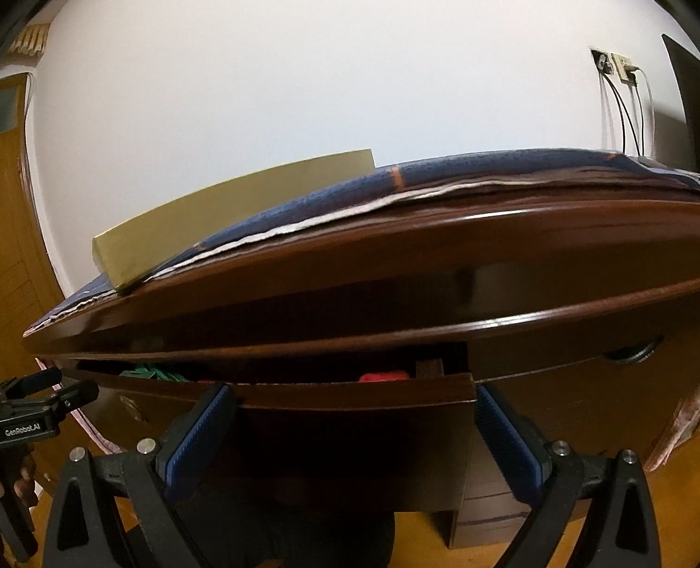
Q: Tell me the distance between the surface at 356,67 and the surface at 221,408.
A: 632 mm.
Q: Looking at this photo, what's the depth of the surface at 221,408?
A: 94 mm.
Q: From the camera, how far is the surface at 392,84?
A: 493 mm.
Q: How far is the surface at 421,143 from where the picture was taken?
A: 557 mm.
Q: Can you estimate how far the surface at 272,111 is from the surface at 392,84?
A: 263 mm.
Q: From this vantage point, how far off is the surface at 272,111?
A: 540 mm.
